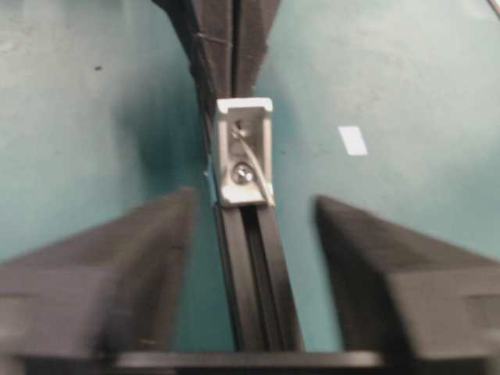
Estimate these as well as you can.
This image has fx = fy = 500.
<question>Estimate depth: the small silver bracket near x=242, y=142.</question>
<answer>About 18.3cm.</answer>
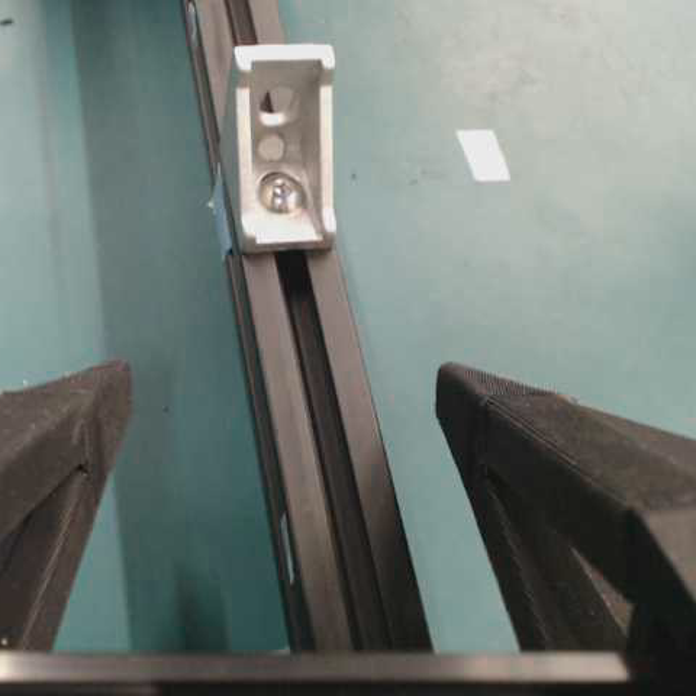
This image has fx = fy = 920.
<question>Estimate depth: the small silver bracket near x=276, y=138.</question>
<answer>About 18.2cm.</answer>
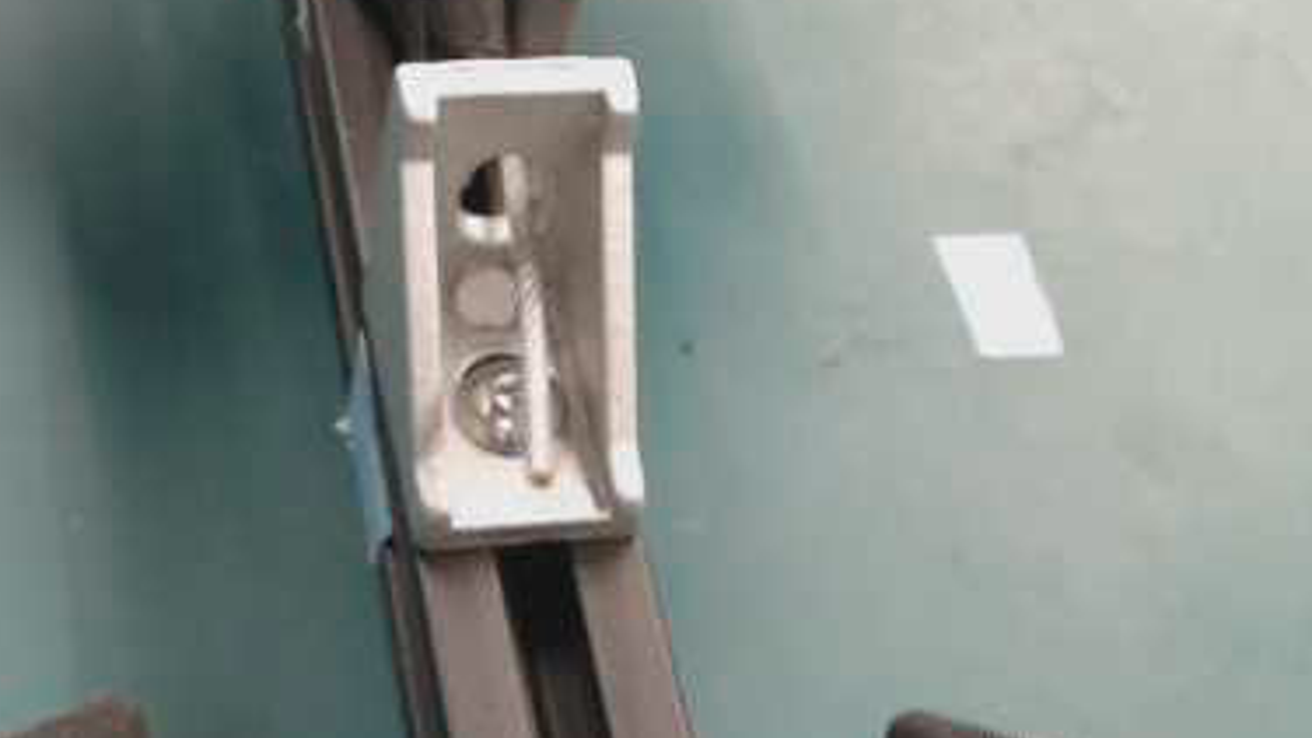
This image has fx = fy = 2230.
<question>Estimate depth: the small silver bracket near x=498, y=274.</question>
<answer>About 18.4cm.</answer>
